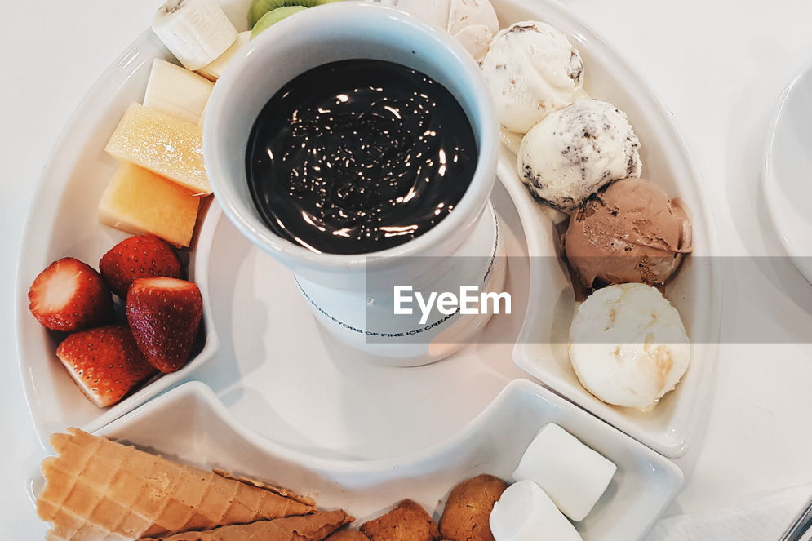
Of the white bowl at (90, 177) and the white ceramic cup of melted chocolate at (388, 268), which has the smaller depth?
The white ceramic cup of melted chocolate

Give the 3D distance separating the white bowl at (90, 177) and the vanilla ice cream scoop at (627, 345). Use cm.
24.7 cm

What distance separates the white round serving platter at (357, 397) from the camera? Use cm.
38.9 cm

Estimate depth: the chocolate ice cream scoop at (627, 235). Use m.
0.364 m

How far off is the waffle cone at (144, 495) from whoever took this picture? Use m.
0.335 m

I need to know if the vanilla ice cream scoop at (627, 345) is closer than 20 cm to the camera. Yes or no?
No

